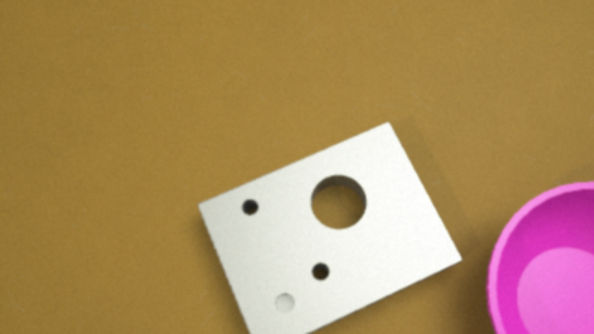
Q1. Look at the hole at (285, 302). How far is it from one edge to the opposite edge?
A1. About 0.9 centimetres.

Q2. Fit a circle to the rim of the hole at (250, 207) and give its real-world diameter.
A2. About 0.8 centimetres.

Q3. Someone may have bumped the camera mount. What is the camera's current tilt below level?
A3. About 72°.

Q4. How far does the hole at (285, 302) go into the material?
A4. About 0.4 centimetres.

